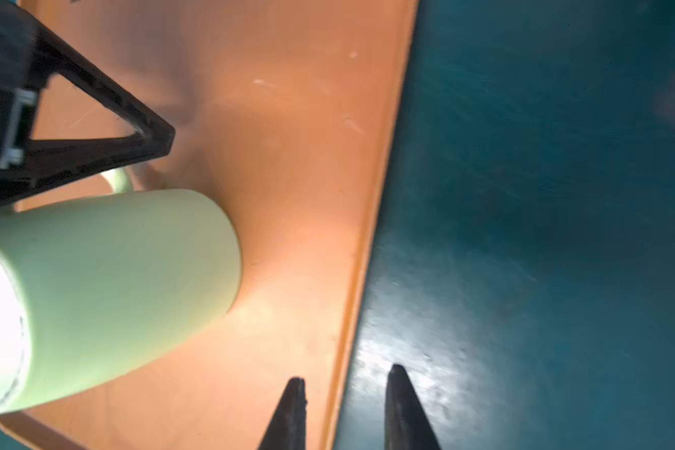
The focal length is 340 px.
Which way should the camera pan to push the pale green mug out of the frame as quickly as possible: right or left? -> right
Quick one, camera's view: which side of the pale green mug is closer to the gripper, right or left? -> right
